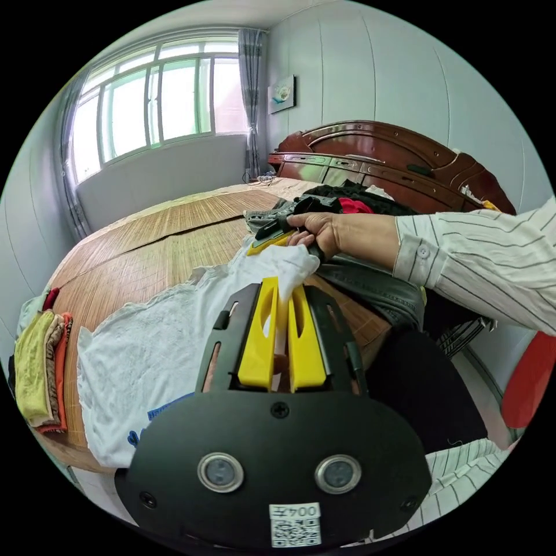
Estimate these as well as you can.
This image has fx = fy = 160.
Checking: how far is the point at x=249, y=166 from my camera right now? 7.8 feet
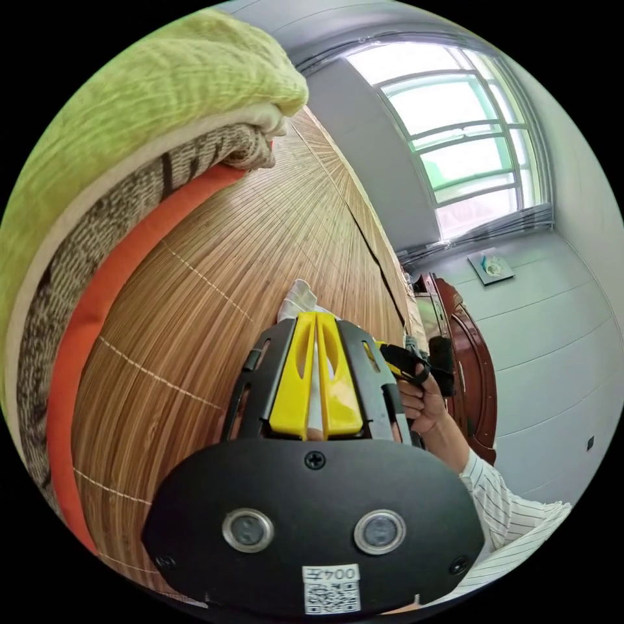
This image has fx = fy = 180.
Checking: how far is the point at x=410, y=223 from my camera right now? 7.9 feet
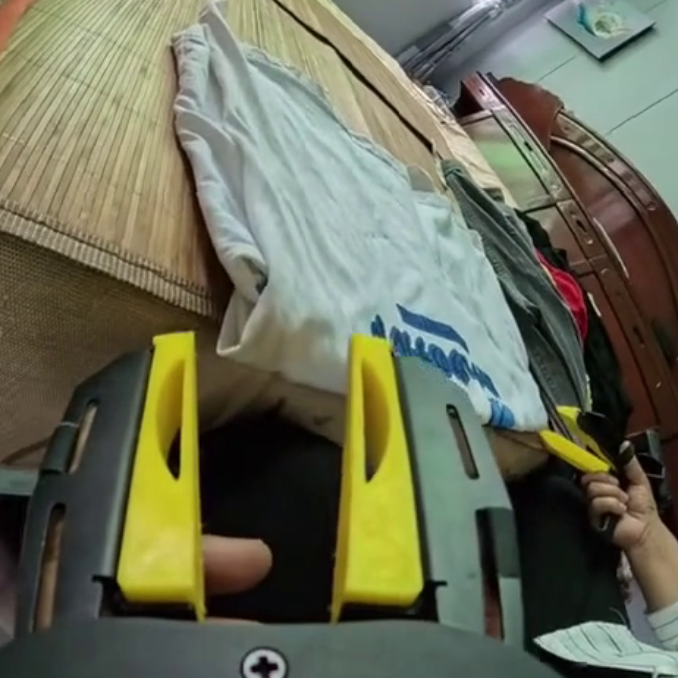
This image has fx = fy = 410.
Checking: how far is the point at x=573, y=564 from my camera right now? 2.1 feet
